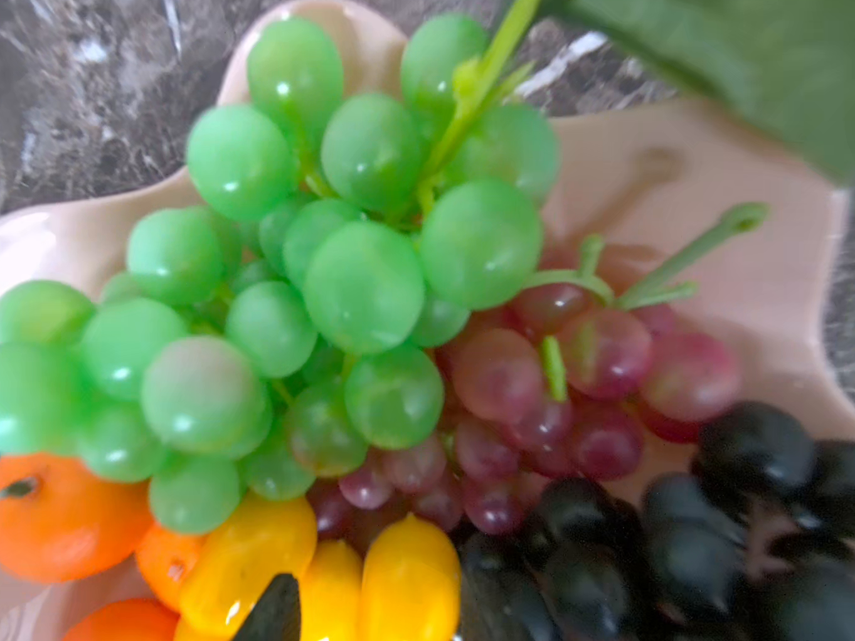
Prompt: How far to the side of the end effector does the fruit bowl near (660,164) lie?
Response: right: 5.9 cm

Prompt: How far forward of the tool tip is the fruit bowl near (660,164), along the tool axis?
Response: 3.1 cm

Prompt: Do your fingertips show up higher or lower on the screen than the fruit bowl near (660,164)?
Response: lower

